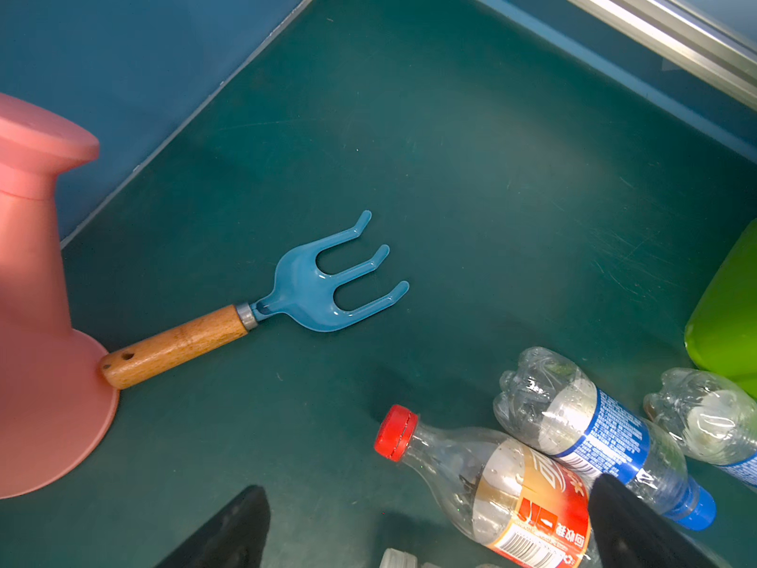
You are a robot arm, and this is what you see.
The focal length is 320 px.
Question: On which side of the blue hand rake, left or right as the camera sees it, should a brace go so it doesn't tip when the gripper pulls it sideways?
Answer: right

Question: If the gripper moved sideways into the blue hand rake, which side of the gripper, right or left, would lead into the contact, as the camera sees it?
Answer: left

